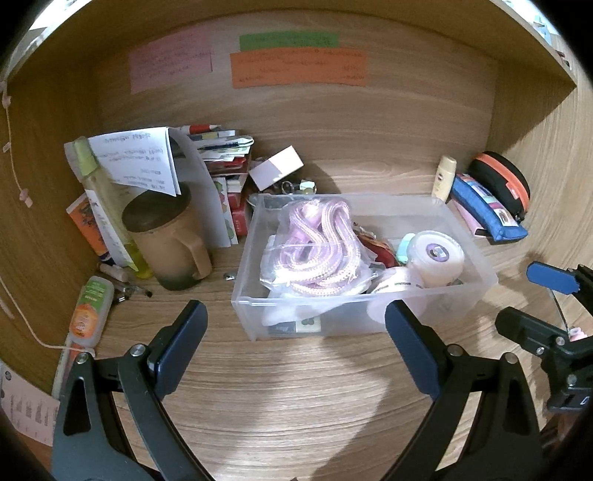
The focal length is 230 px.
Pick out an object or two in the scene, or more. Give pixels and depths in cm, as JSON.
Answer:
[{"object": "notes", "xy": [297, 67], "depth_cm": 26.8}, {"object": "desk", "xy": [282, 407], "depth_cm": 16.2}]

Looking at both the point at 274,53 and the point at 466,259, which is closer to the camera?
the point at 466,259

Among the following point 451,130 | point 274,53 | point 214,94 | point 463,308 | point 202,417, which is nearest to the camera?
point 202,417

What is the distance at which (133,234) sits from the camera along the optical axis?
0.19m

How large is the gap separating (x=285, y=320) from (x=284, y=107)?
0.30m

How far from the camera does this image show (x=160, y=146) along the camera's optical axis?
157 millimetres

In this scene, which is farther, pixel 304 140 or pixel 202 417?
pixel 304 140

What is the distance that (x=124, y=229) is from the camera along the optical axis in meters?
0.23

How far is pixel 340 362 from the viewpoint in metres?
0.20

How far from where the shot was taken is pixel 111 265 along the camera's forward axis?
282 mm

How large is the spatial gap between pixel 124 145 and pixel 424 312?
335 mm

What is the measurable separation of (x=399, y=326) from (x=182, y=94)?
393 millimetres

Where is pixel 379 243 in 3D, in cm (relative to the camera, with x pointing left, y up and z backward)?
(-9.4, -0.4, -25.0)

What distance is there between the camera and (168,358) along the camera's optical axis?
6.5 centimetres

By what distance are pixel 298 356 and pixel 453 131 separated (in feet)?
1.55

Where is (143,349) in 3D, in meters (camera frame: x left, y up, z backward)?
(0.057, -0.041, -0.064)

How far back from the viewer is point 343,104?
313 millimetres

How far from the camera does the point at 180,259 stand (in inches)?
9.09
